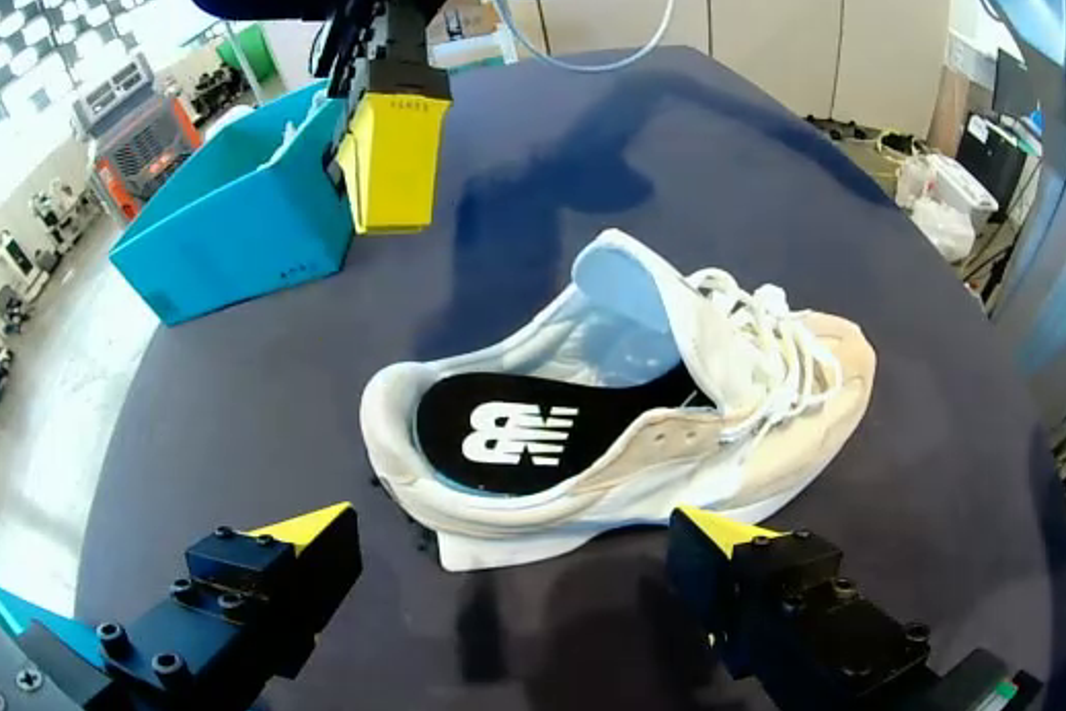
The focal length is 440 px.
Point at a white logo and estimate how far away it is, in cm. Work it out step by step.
Location: (512, 430)
Endpoints: (474, 430), (566, 438)
Span in the image = sqrt((566 - 474)**2 + (438 - 430)**2) = 92 px
Physical span ~ 4.1 cm
Depth = focal length * physical span / span in the image = 440 * 4.1 / 92 = 19.6 cm
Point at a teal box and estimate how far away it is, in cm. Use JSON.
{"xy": [247, 222], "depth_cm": 36.0}
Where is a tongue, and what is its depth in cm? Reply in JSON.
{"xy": [617, 270], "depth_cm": 16.2}
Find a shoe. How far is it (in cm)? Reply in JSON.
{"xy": [658, 389], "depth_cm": 20.1}
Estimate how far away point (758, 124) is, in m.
0.481
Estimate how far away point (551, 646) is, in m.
0.189
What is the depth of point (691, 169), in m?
0.426
